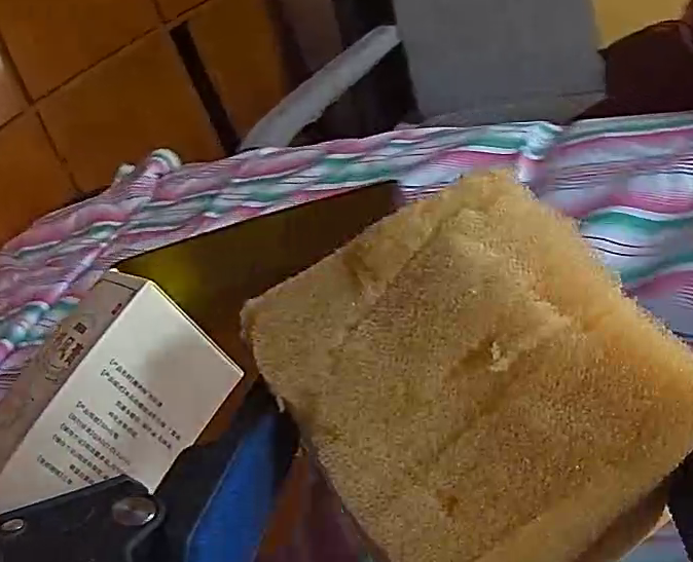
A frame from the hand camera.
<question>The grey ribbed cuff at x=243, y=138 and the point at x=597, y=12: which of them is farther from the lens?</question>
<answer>Not in this picture.</answer>
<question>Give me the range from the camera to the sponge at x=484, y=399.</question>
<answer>Around 92 mm.</answer>
